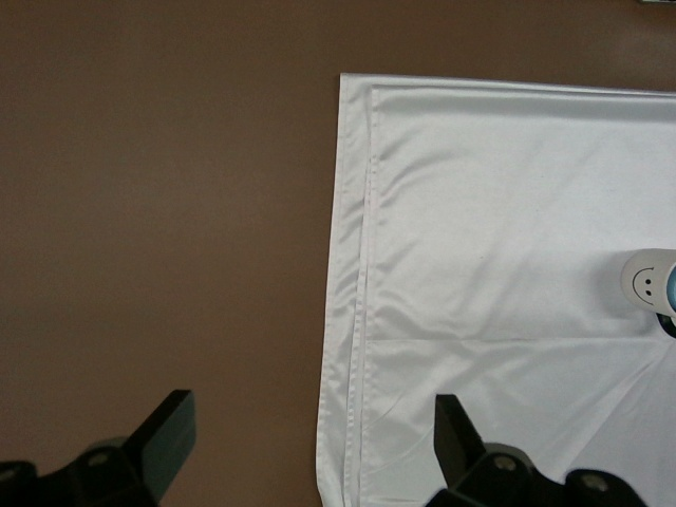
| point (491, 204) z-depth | 578 mm |
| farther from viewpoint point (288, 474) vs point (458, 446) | point (288, 474) |
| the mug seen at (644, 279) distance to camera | 537 mm |
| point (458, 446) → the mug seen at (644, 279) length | 557 mm |
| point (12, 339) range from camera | 590 mm |
